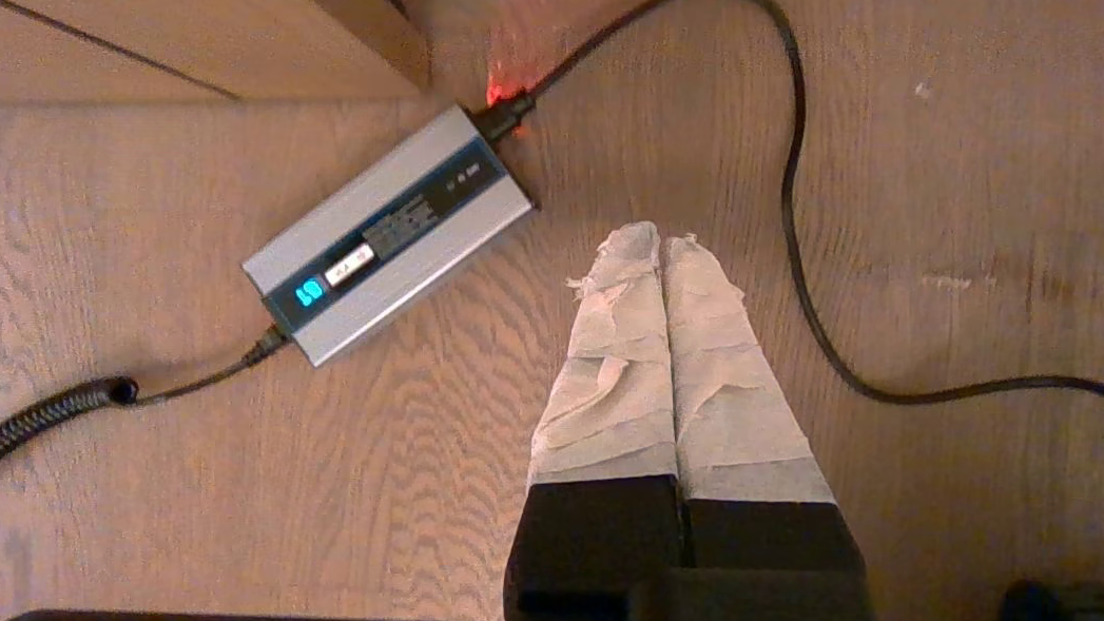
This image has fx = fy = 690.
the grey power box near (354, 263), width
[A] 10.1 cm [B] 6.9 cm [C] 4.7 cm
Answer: A
